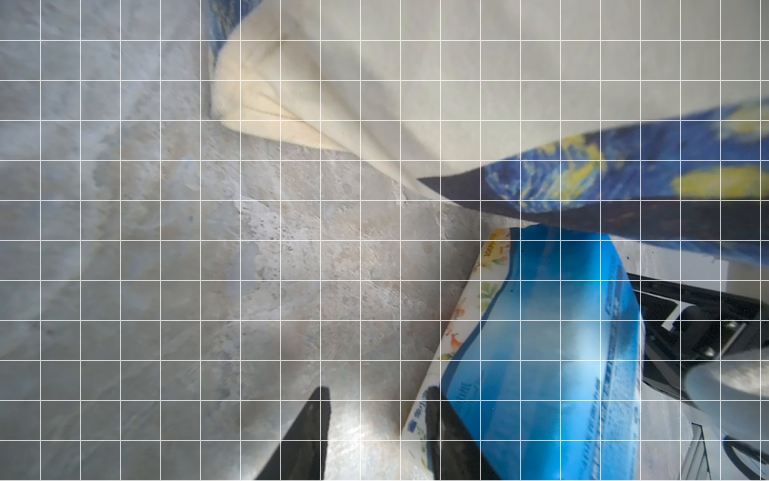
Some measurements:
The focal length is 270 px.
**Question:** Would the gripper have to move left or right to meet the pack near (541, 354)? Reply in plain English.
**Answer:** To line up with the pack near (541, 354), the gripper must shift right.

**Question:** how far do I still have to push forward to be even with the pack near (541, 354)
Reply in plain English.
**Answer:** The pack near (541, 354) lies ahead of the gripper tips, along the gripper axis, by 1.5 centimeters.

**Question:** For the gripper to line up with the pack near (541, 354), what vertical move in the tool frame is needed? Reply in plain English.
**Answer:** In the wrist view, the vertical jog that puts the tool tip in line with the pack near (541, 354) is 0.3 centimeters up.

